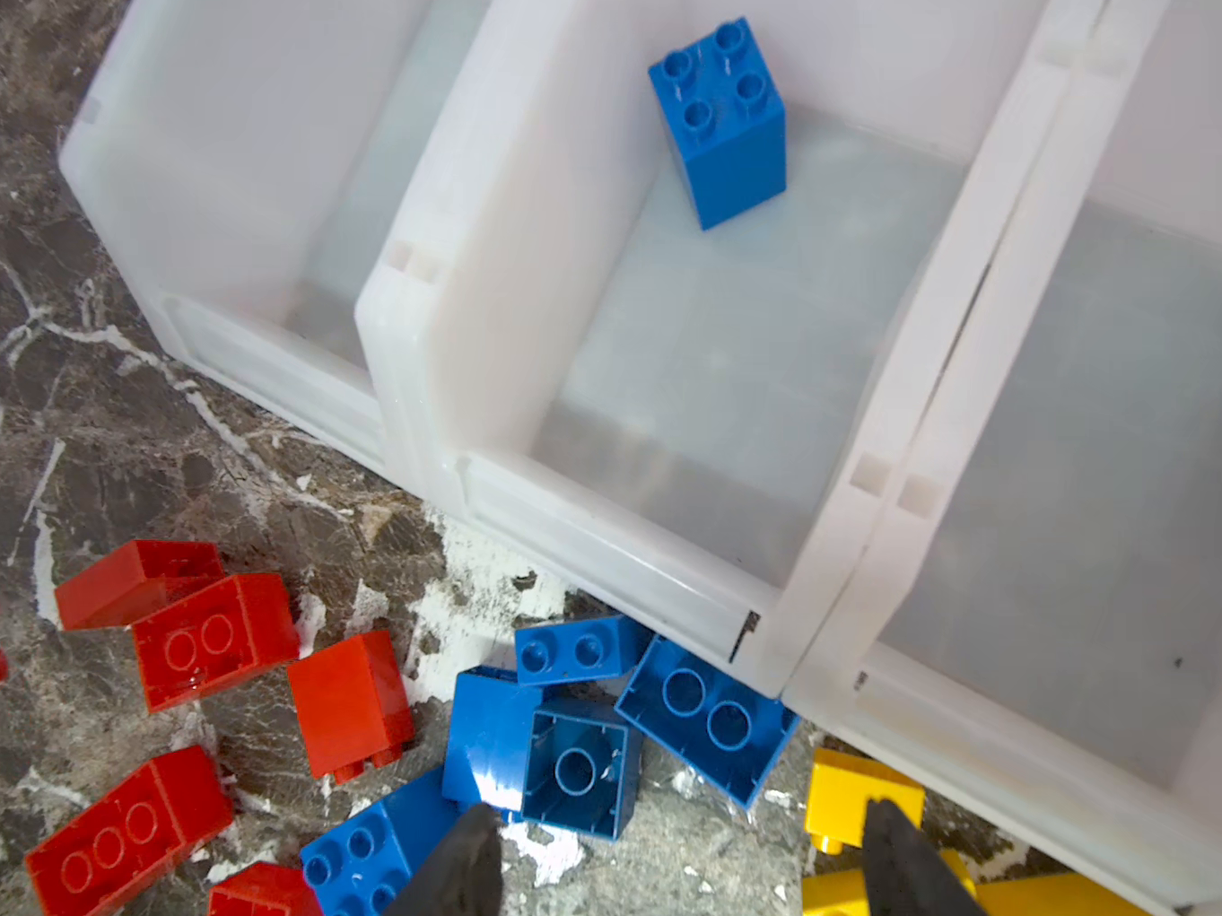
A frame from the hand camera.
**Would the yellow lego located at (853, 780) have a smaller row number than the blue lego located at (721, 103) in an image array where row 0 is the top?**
no

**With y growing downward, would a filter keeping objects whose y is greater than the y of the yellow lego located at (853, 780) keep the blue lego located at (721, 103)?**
no

